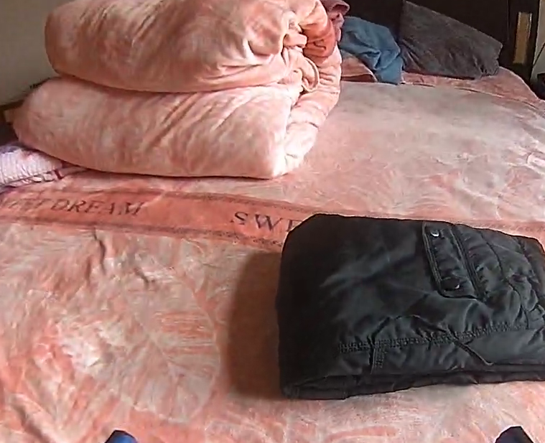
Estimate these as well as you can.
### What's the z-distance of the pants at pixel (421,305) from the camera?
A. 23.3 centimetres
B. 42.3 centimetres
B

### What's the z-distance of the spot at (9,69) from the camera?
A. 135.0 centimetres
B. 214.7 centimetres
B

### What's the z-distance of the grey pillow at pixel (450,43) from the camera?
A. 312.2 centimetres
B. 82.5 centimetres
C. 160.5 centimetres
C

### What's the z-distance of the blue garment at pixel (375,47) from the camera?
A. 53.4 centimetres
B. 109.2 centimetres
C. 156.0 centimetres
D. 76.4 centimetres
C

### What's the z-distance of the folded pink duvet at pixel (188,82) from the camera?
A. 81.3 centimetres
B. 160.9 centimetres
A

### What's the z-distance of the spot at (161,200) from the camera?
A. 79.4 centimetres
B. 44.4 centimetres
A

